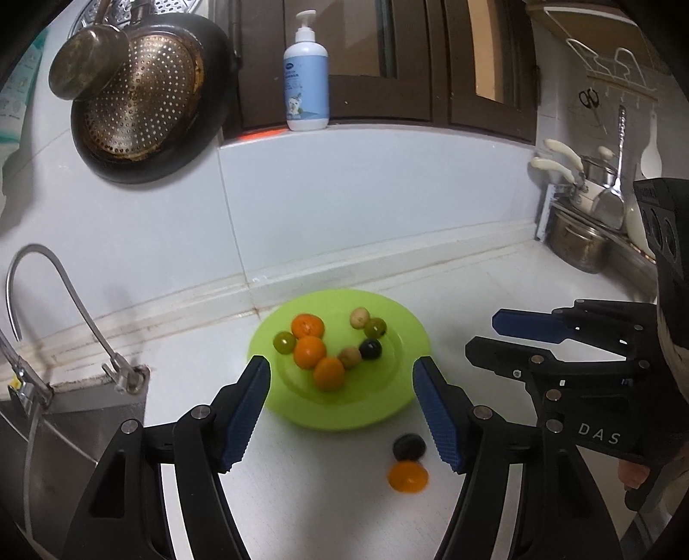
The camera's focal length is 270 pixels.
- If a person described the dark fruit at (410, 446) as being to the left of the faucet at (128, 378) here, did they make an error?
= yes
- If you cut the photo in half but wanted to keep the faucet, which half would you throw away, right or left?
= right
